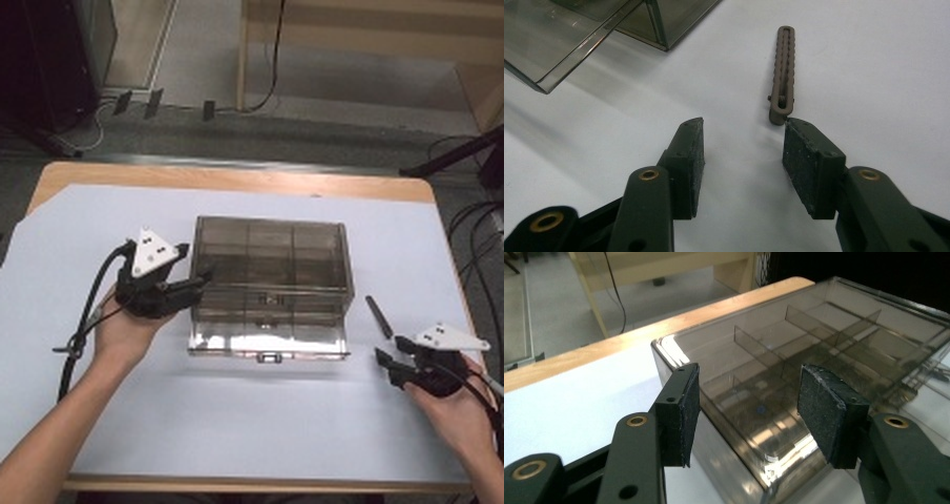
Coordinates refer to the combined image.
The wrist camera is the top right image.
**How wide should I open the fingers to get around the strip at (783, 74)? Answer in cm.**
About 1.1 cm.

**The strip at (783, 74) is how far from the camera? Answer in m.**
0.125 m.

